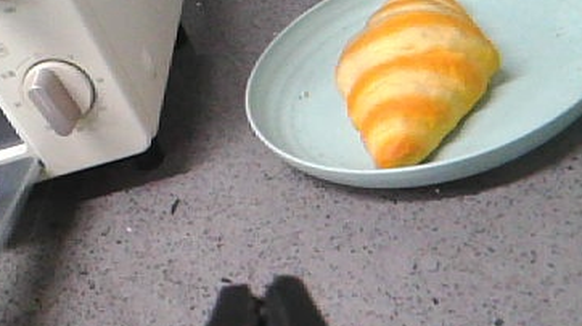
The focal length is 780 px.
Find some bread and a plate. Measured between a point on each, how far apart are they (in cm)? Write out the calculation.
Bread: at (418, 66), depth ≈ 38.0 cm
Plate: at (552, 13), depth ≈ 43.4 cm
Offset in the image plane ≈ 9.0 cm
Depth offset = 43.4 − 38.0 = 5.4 cm
Straight-line distance = √(offset in the image plane² + depth offset²) = √(9.0² + 5.4²) = 10.5 cm
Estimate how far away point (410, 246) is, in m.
0.344
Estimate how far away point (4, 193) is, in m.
0.421
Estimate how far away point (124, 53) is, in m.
0.421
